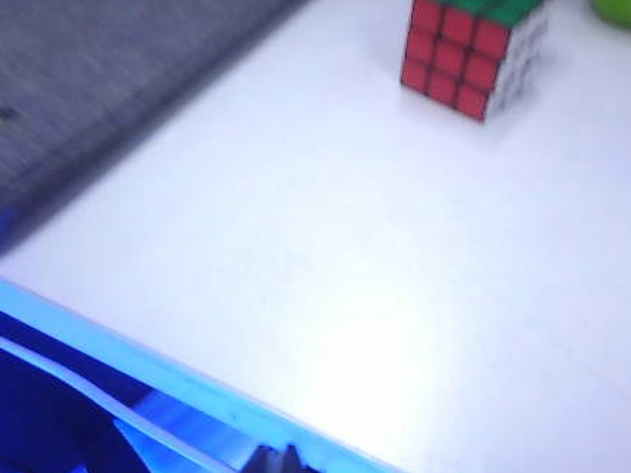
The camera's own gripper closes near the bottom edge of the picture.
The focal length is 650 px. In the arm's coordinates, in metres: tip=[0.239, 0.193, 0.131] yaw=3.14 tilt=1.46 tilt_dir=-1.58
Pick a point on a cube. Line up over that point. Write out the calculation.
Cube: pixel (476, 30)
Going straight down, the gripper lands: below the picture
Gap right in the picture ≈ 0.075 m
Gap up in the picture ≈ 0.257 m
Picture right, in the arm's axes = (cos(yaw), sin(yaw)) = (cos(3.14), sin(3.14)) = (-1.000, 0.002)
Picture up, in the arm's axes = (-sin(yaw), cos(yaw)) = (-0.002, -1.000)
Move = gap right * picture right + gap up * picture up = 0.075 * (-1.000, 0.002) + 0.257 * (-0.002, -1.000) = (-0.076, -0.257) m
Goal = tip + move = (0.239, 0.193) + (-0.076, -0.257) = (0.163, -0.064) m
Length of the move = sqrt((-0.076)^2 + (-0.257)^2) = 0.268 m
Lined up before moving (within 0.02 m)? 0.268 >= 0.02, so no
